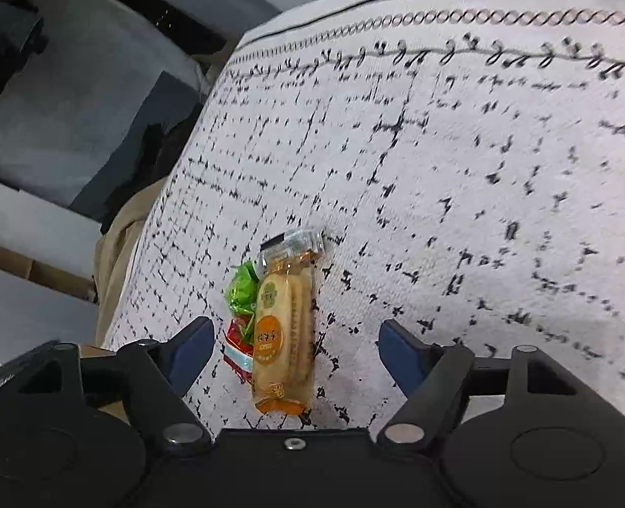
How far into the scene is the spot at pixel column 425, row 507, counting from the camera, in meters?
Approximately 0.043 meters
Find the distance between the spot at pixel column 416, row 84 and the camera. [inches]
Approximately 9.2 inches
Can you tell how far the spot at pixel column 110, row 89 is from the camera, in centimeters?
Approximately 160.3 centimeters
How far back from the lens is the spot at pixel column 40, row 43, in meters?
Approximately 1.042 meters
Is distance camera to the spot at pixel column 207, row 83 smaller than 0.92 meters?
No
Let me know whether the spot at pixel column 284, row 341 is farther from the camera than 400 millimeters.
No
